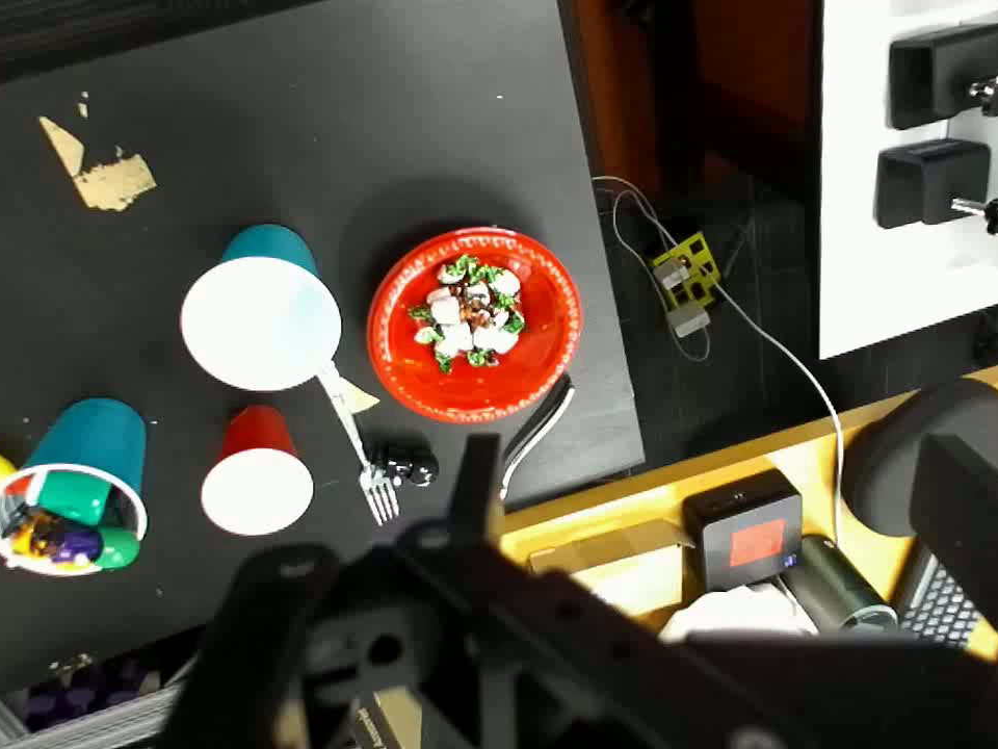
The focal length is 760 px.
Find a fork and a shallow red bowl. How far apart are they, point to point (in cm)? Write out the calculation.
Fork: pixel (363, 458), depth ≈ 72.2 cm
Shallow red bowl: pixel (482, 393), depth ≈ 69.3 cm
Offset in the image plane ≈ 13.1 cm
Depth offset = 72.2 - 69.3 = 2.9 cm
Distance = √(offset in the image plane² + depth offset²) = √(13.1² + 2.9²) = 13.4 cm
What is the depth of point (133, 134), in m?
0.533
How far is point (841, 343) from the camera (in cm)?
97.2
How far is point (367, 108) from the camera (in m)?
0.568
